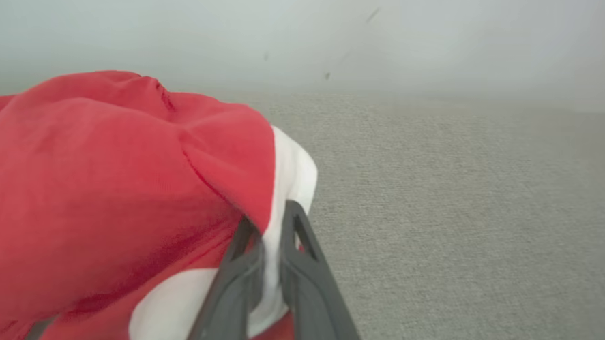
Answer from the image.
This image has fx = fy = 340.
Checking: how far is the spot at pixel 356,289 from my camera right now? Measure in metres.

0.171m.

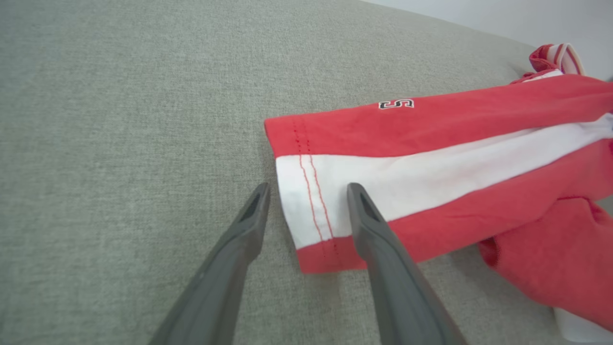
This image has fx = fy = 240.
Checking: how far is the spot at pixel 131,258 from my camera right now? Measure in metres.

0.091m.

